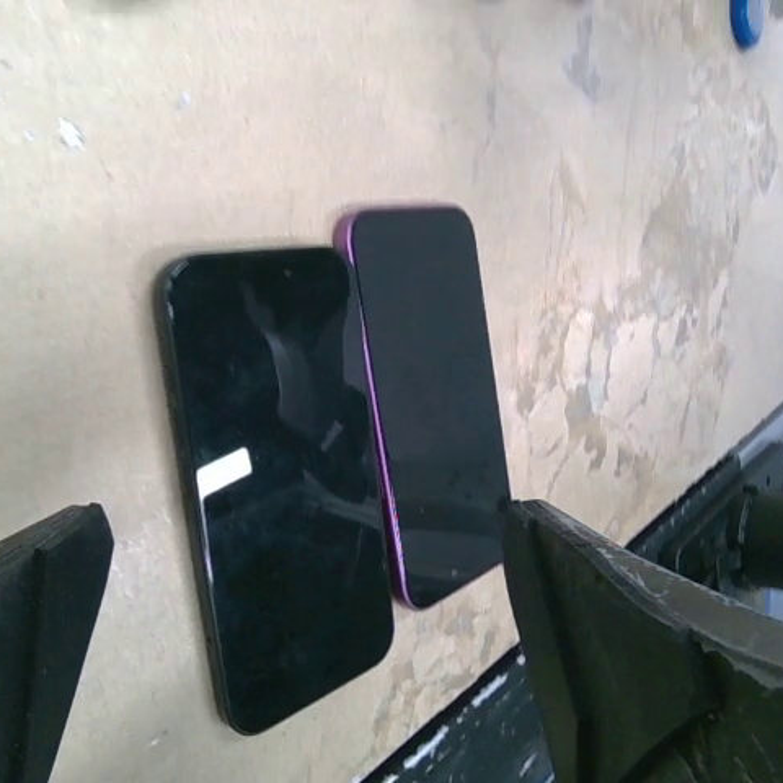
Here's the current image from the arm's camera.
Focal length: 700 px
| distance from camera to the phone at x=255, y=309 | 21.0 centimeters. |
| the phone at x=255, y=309 long side | 14.5 centimeters. |
